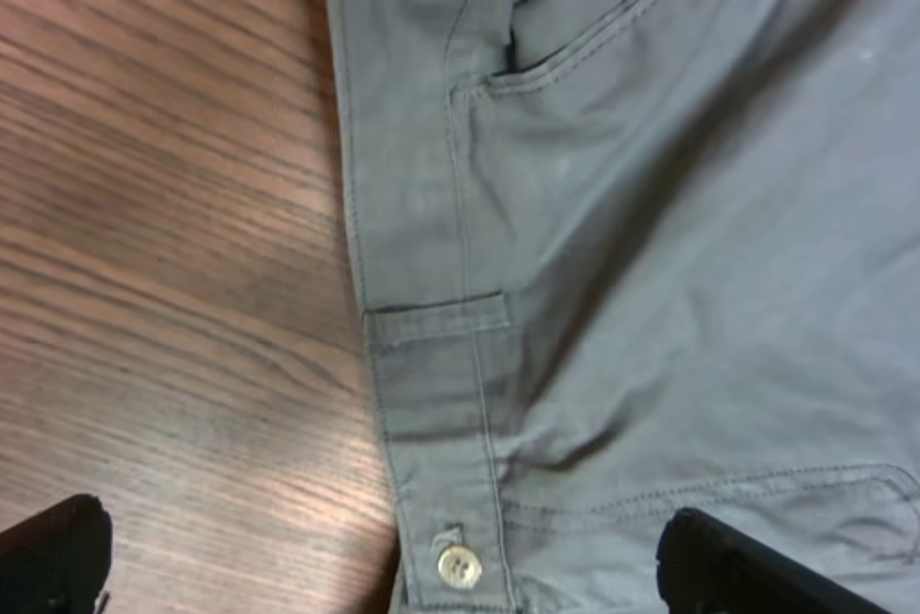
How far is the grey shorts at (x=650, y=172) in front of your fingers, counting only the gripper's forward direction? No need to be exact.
Counting only the direction the gripper points, the grey shorts are ahead of the jaw tips by 13 centimeters.
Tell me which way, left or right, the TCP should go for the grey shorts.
To line up with the grey shorts, the gripper must shift right.
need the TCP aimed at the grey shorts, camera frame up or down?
For the fingers to point right at the grey shorts, the wrist-cam view says move up.
